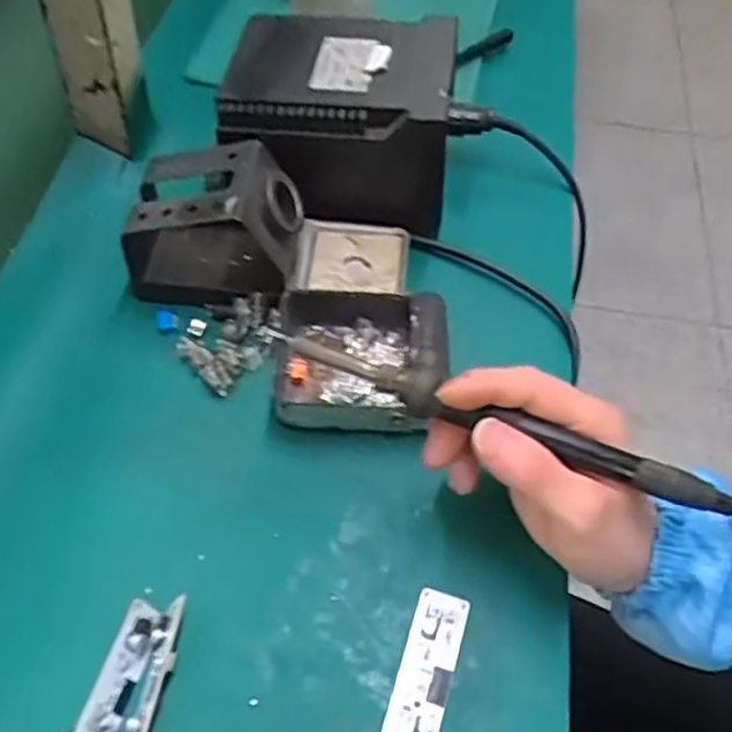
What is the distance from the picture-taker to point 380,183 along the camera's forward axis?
1.601ft

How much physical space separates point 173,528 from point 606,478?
20.5cm

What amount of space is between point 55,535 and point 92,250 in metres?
0.213

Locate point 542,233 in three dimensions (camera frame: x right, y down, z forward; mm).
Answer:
(126, -95, 544)

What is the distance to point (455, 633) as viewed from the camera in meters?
0.317

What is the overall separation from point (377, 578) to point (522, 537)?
75 millimetres

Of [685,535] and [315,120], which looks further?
[315,120]

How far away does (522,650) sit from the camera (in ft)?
1.133

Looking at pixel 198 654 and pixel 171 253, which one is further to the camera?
pixel 171 253

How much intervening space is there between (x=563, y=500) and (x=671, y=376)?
1.135m

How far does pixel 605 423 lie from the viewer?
1.066 feet

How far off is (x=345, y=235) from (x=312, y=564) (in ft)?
0.703

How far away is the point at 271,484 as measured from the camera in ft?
1.272

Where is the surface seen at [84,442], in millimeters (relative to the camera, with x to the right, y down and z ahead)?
(-147, 40, 392)

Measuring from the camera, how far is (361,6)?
54.8 cm

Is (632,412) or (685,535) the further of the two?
(632,412)

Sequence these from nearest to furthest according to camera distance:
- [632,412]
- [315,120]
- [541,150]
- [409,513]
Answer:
[409,513], [315,120], [541,150], [632,412]

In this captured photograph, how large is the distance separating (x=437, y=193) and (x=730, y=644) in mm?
297

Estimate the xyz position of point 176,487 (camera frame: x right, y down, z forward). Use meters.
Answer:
(-0.096, 0.062, 0.383)

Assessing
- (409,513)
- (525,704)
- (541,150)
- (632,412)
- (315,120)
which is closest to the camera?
(525,704)

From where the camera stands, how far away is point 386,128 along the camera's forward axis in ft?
1.454

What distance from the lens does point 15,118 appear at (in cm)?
50.0

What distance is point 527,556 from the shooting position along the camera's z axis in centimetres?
37.3
